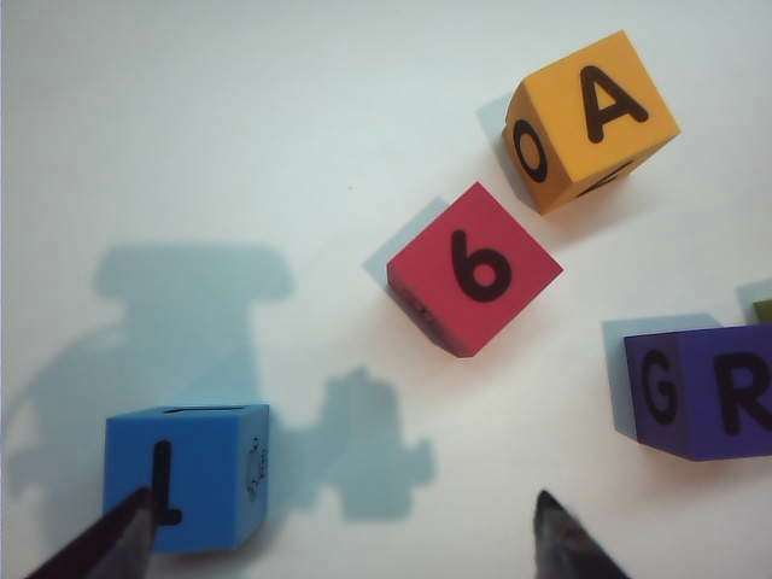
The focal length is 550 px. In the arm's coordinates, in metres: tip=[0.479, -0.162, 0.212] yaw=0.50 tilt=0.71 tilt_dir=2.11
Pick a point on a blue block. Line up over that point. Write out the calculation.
Blue block: pixel (187, 473)
Where the gripper would land: (386, 442)
Gap right in the image: about -0.072 m
Gap up in the image: about -0.010 m
Image right, in the arm's axes = (cos(yaw), sin(yaw)) = (cos(0.50), sin(0.50)) = (0.878, 0.479)
Image up, in the arm's axes = (-sin(yaw), cos(yaw)) = (-0.479, 0.878)
Move = gap right * image right + gap up * image up = -0.072 * (0.878, 0.479) + (-0.010) * (-0.479, 0.878) = (-0.058, -0.043) m
New position = tip + move = (0.479, -0.162) + (-0.058, -0.043) = (0.421, -0.205) m
Length of the move = sqrt((-0.058)^2 + (-0.043)^2) = 0.072 m
Already lined up (within 0.02 m)? 0.072 >= 0.02, so no
